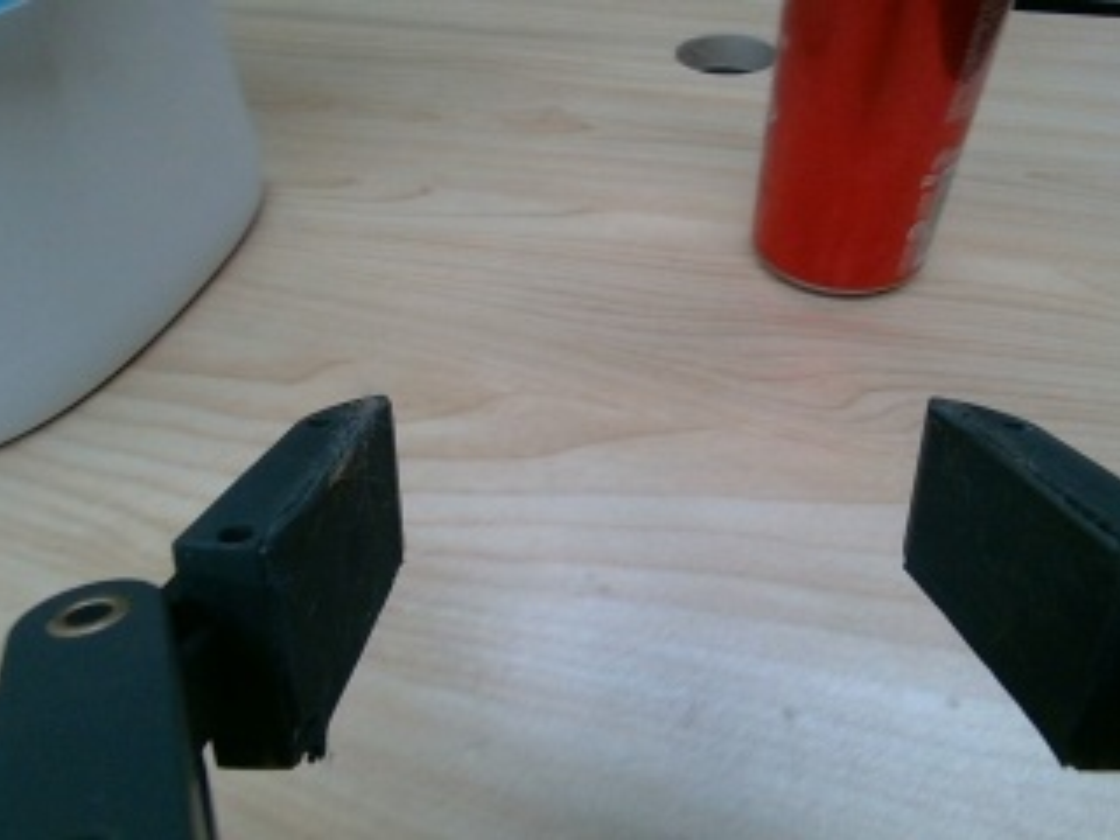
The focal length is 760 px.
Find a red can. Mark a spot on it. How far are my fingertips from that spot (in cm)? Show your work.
Where the fingertips would meet: at (653, 478), depth ~ 11.2 cm
Red can: at (887, 61), depth ~ 18.5 cm
Forward = object depth - fingertip depth = 18.5 - 11.2 = 7.3 cm
Right of the fingertips ~ 6.3 cm
Down from the fingertips ~ -9.7 cm
Total distance = sqrt(forward**2 + right**2 + down**2) = sqrt(7.3**2 + 6.3**2 + (-9.7)**2) = 13.7 cm
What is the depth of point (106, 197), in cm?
20.4
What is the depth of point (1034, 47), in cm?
36.1
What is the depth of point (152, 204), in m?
0.221
